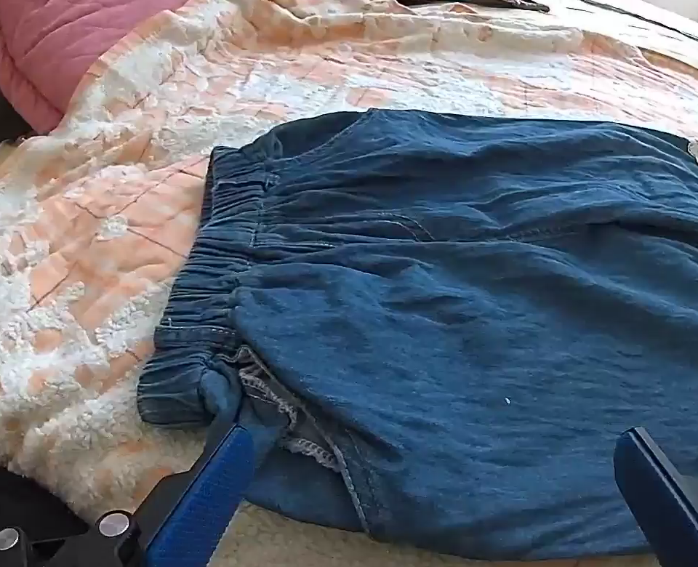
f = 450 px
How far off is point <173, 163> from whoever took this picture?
It's about 13.4 in away.
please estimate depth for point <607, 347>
That's 7.4 in.
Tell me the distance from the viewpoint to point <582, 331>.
About 7.7 in from the camera.
